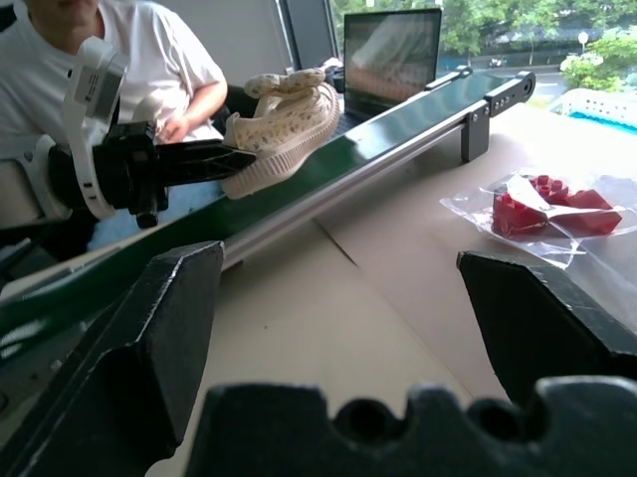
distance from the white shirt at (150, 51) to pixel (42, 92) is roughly 0.250 metres
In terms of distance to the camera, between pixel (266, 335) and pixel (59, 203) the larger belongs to pixel (266, 335).
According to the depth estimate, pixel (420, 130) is 0.355 metres from the camera.
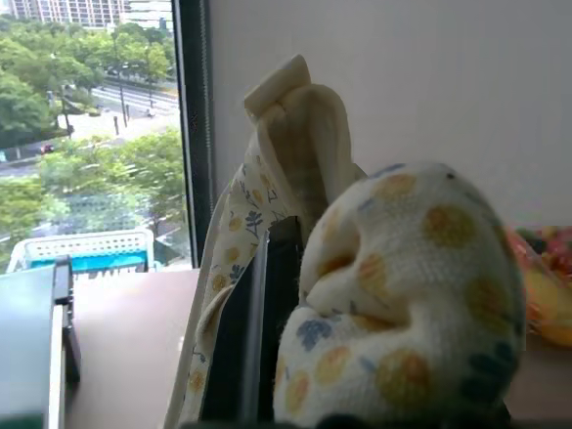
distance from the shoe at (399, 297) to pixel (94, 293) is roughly 0.501 metres
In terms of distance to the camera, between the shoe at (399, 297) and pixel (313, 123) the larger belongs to pixel (313, 123).
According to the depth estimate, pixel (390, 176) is 0.076 metres from the camera.
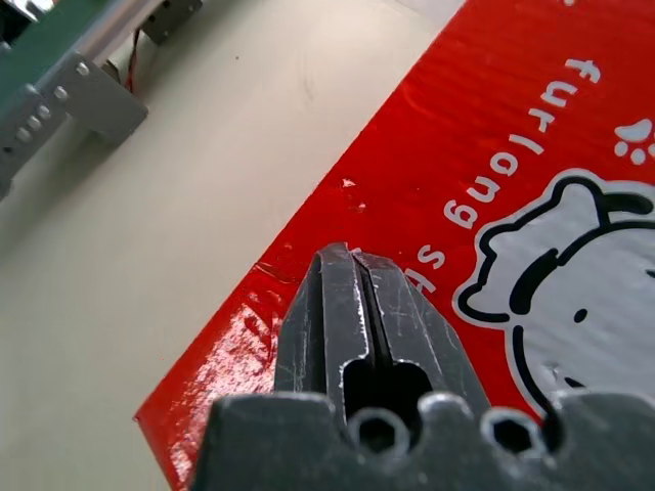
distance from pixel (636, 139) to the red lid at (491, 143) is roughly 0.035 metres
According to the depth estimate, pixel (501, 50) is 0.121 metres from the camera.
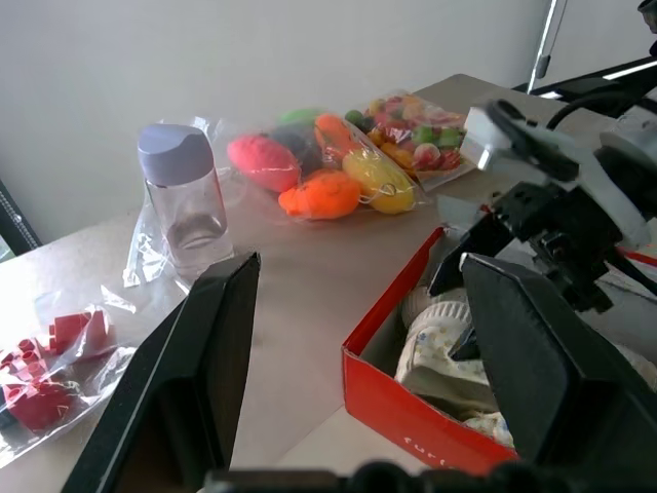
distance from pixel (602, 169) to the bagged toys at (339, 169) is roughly 0.265 metres
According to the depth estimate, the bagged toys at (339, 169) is 0.429 metres from the camera.
